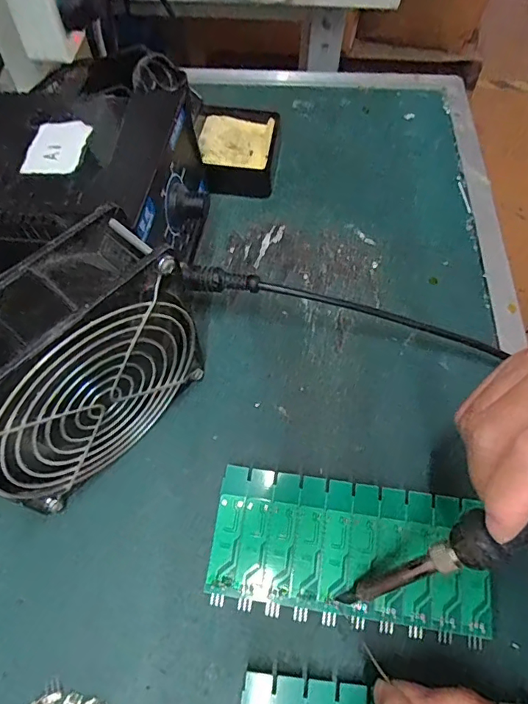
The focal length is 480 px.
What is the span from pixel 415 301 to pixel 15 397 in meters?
0.25

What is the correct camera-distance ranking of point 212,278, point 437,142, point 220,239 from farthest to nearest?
point 437,142 > point 220,239 > point 212,278

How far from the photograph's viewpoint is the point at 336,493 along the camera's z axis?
256mm

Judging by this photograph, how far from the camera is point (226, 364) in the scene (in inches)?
11.91

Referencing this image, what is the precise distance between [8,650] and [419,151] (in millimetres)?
437

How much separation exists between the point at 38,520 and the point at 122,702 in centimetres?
9.7

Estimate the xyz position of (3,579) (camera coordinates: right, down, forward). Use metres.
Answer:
(-0.134, 0.117, 0.247)

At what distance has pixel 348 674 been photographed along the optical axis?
0.748 feet

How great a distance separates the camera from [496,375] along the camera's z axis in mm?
219

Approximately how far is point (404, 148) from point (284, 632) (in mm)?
369

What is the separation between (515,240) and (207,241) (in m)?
1.26

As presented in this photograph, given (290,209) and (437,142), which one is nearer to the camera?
(290,209)

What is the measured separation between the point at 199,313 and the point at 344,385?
10.5cm

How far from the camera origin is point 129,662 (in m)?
0.23

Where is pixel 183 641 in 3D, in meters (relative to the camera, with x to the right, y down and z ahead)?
(-0.039, 0.140, 0.233)

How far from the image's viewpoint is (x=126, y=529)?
256 mm

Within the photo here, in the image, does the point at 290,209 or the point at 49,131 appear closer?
the point at 49,131

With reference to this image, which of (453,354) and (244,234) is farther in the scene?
(244,234)

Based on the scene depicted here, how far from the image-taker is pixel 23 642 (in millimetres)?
233

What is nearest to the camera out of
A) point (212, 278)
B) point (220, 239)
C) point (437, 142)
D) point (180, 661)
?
point (180, 661)

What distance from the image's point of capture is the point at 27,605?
0.24m

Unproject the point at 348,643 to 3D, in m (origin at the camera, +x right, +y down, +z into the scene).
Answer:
(0.041, 0.142, 0.234)

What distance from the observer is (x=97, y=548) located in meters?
0.25
